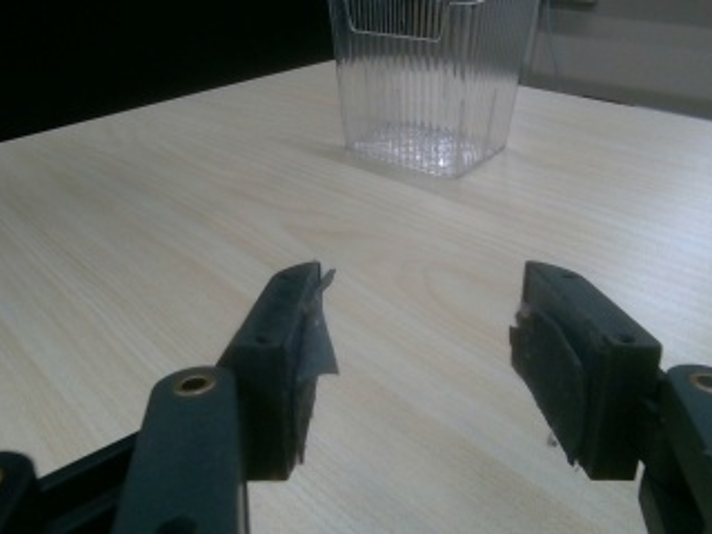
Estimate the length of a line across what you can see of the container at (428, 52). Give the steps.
True span ~ 12.1 cm
Edge pixels: (339, 87), (515, 87)
Apparent span = 515 - 339 = 176 px
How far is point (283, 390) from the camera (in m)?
0.071
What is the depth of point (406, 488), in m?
0.147
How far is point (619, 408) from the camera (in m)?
0.071
